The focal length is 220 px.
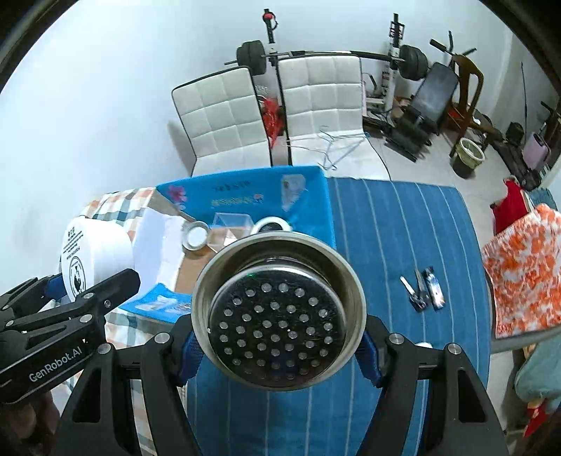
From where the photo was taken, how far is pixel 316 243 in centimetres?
7.7

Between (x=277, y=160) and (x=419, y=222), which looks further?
(x=277, y=160)

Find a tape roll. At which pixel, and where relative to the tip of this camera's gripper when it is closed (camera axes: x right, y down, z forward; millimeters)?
(195, 237), offset (-167, -37, 285)

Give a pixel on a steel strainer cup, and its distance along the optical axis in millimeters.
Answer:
[279, 312], 71 millimeters

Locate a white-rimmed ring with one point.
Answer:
[272, 225]

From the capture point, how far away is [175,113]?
1.022 m

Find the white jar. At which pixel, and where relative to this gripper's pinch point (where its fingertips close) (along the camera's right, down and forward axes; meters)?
(95,256), offset (-0.120, -0.024, -0.026)

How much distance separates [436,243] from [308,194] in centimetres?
28.7

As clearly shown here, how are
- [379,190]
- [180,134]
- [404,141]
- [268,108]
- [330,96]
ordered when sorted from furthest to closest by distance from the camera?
[268,108], [404,141], [180,134], [330,96], [379,190]

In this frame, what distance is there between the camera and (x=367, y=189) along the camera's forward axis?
0.437 m

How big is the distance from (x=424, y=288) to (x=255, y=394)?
0.351m

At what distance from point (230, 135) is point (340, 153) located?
55.5 centimetres

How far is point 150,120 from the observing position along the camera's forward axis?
0.841 metres

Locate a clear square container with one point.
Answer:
[231,228]

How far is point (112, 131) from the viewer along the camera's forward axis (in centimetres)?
61.8

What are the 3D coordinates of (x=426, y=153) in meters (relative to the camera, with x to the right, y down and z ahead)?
(1.258, -0.716, 1.420)

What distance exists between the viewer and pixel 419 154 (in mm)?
1424

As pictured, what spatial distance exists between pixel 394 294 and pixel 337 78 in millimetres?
946

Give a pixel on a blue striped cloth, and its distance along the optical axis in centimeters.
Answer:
(403, 246), 37.0 centimeters

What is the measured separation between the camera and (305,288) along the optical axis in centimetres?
7.0

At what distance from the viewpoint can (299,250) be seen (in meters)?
0.078

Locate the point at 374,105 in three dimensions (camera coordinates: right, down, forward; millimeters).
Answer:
(955, -1312, 1684)
